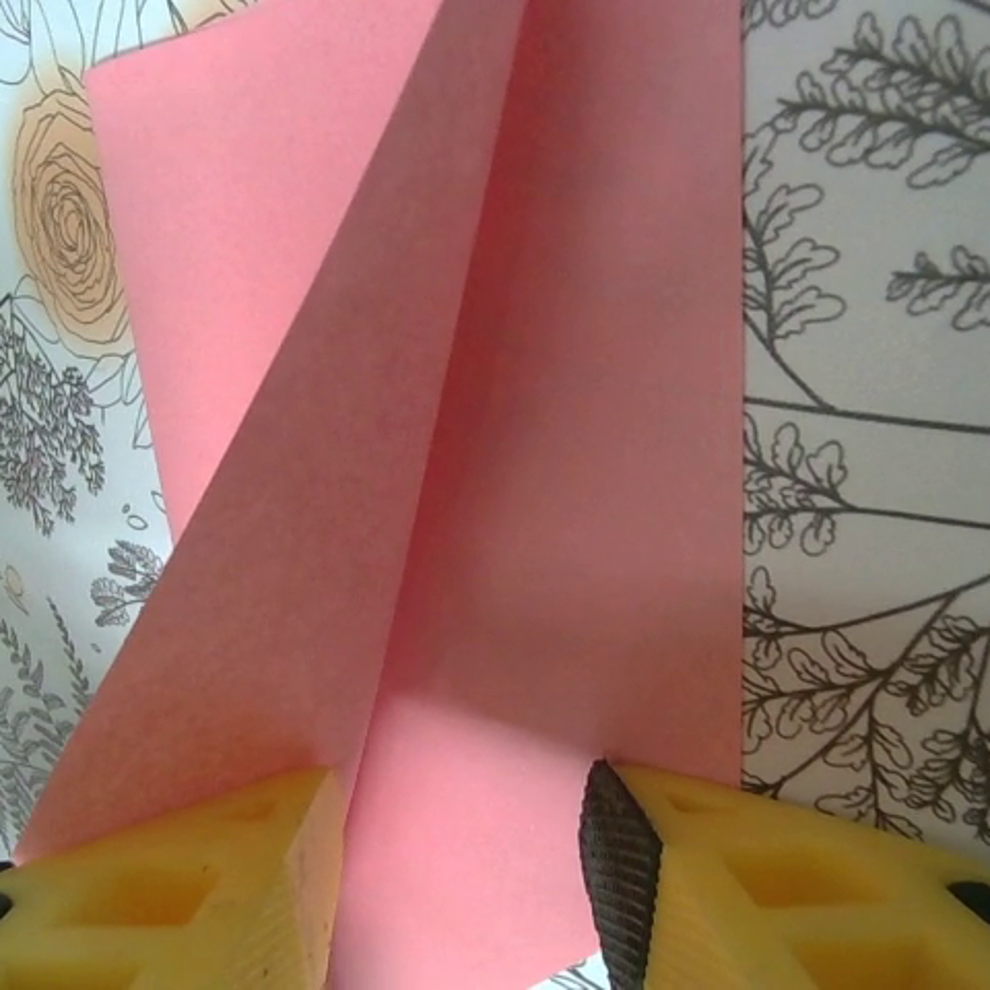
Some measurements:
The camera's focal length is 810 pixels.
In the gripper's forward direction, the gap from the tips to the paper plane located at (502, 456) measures 0.012 meters.
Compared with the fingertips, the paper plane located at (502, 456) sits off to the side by 0.003 meters right.
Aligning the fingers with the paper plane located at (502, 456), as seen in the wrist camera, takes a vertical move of 0.038 meters up.
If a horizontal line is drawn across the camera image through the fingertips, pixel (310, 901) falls below it.
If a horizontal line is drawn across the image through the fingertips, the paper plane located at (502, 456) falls above it.
